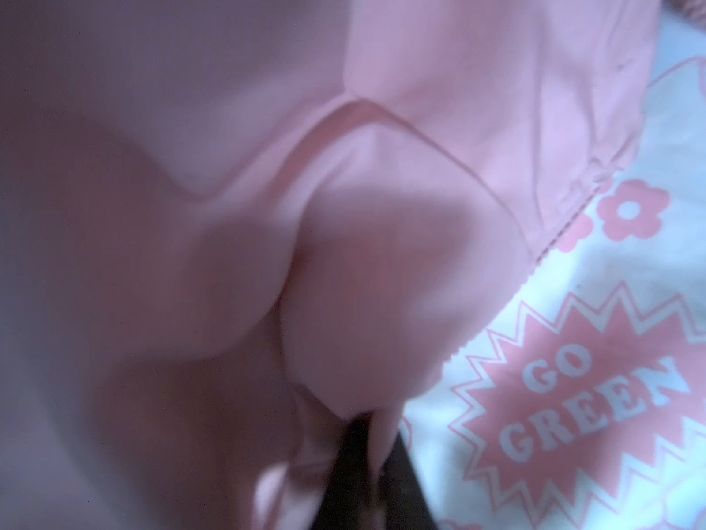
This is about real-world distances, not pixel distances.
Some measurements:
| distance point (564, 20) to point (456, 78) | 1.1 inches. |
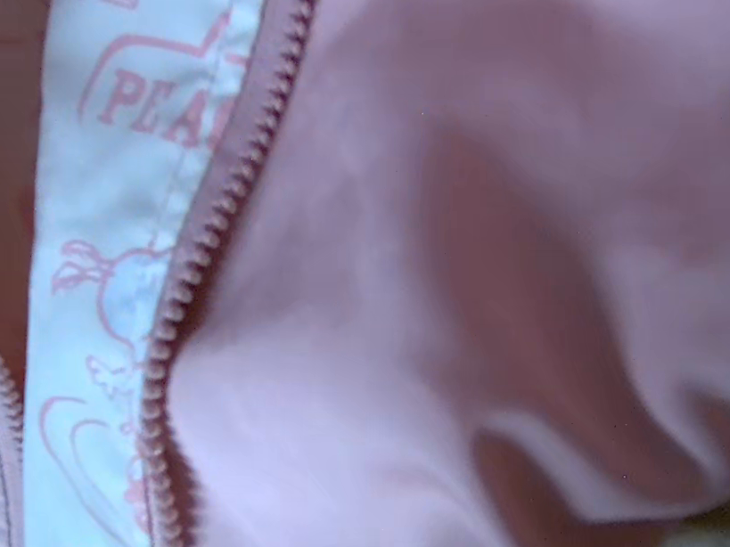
| distance point (89, 48) to point (145, 81) | 0.5 inches. |
